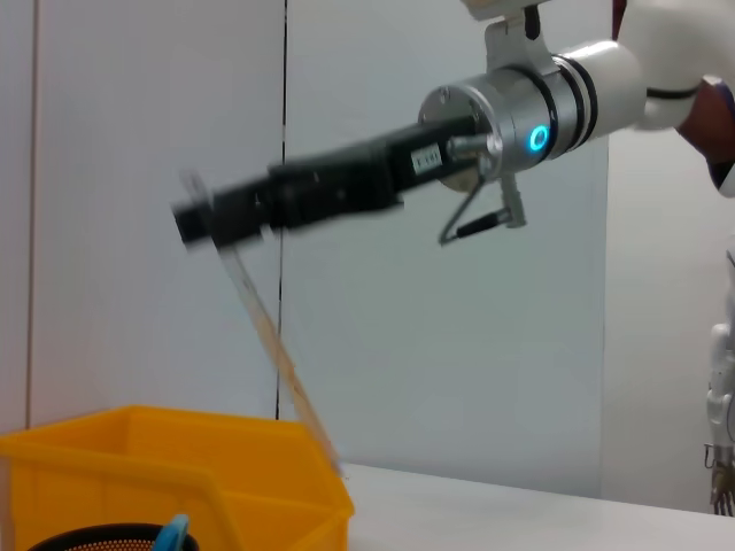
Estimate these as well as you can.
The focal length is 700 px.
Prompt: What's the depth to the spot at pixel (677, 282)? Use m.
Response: 2.183

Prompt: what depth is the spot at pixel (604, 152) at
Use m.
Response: 0.798

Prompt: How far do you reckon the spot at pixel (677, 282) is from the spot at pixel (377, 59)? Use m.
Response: 1.650

